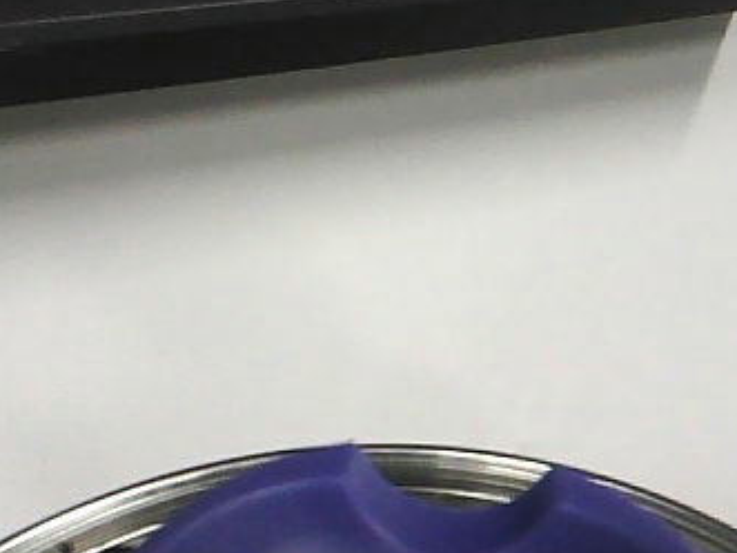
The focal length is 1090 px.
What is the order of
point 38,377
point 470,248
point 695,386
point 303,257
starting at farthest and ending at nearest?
point 695,386
point 470,248
point 303,257
point 38,377

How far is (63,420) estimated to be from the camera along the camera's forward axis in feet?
1.344

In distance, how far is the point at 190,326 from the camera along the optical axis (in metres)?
0.420

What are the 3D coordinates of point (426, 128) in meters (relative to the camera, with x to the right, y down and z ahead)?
(0.023, -0.059, 0.437)

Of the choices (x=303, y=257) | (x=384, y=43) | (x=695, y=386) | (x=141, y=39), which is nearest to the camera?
(x=141, y=39)

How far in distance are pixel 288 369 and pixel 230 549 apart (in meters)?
0.352

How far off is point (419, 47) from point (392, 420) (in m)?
0.183

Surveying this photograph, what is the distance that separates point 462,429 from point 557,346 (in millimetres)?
59

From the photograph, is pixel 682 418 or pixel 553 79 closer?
pixel 553 79

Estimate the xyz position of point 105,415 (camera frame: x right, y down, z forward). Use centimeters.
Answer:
(-9.9, 5.3, 41.6)

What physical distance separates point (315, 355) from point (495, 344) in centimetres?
8.8

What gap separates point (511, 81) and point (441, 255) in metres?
0.077

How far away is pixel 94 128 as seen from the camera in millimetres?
380

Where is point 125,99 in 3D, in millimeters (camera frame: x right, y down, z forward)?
(-83, -60, 382)

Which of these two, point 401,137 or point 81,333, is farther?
point 401,137

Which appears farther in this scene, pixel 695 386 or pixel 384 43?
pixel 695 386

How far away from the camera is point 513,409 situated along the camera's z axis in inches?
19.86

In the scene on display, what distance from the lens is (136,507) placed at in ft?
0.552

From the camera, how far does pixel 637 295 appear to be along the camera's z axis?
1.684 ft

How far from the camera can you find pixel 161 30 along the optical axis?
31.0cm

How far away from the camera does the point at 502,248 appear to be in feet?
1.547

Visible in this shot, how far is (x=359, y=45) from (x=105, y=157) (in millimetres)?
102

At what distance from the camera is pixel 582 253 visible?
491mm
